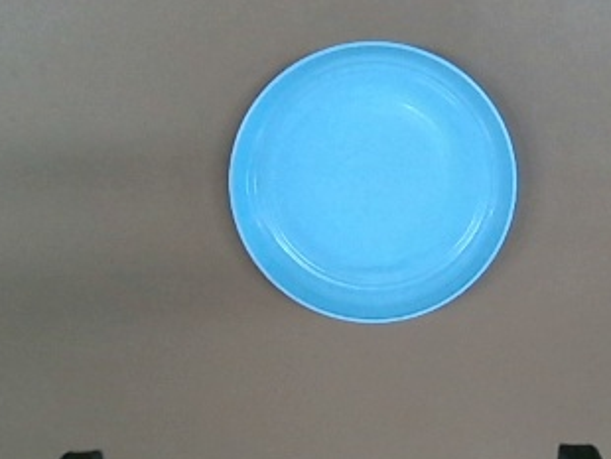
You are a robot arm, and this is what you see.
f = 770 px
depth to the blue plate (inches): 21.4
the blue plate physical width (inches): 7.8
